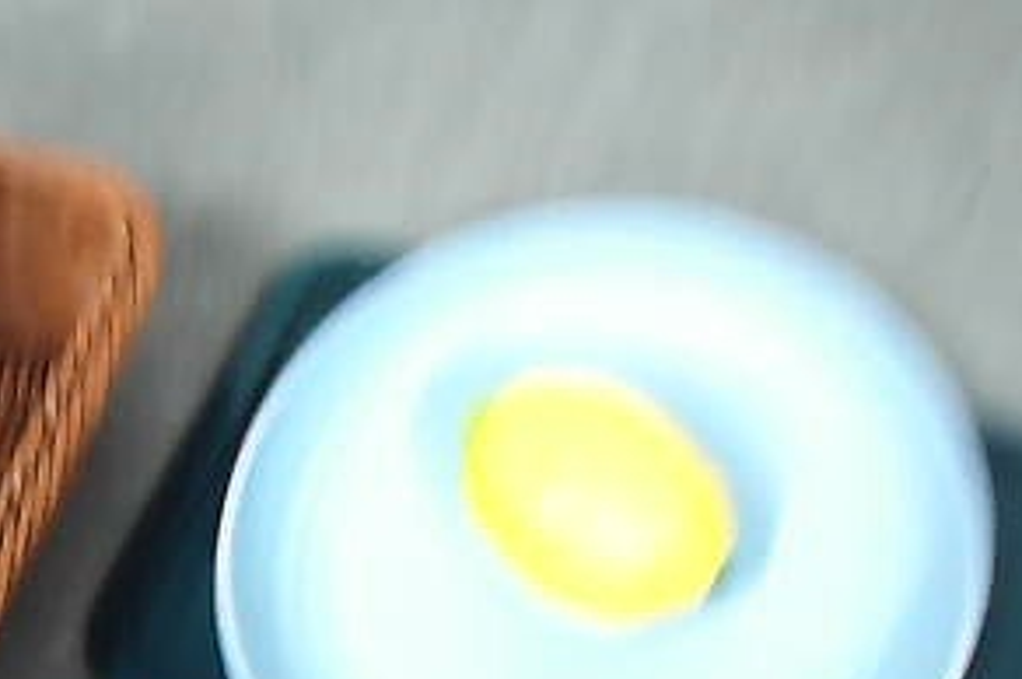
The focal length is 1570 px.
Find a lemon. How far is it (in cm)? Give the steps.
Position in the image: (589, 488)
Edges: (495, 393), (703, 601)
Size in the image = √((703 - 495)² + (601 - 393)²) = 294 px
True size ≈ 7.3 cm
Distance from the camera = focal length · true size / size in the image = 1570 · 7.3 / 294 = 39.0 cm
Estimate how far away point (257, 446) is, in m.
0.429
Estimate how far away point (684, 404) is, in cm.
44.1
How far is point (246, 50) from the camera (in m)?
0.542
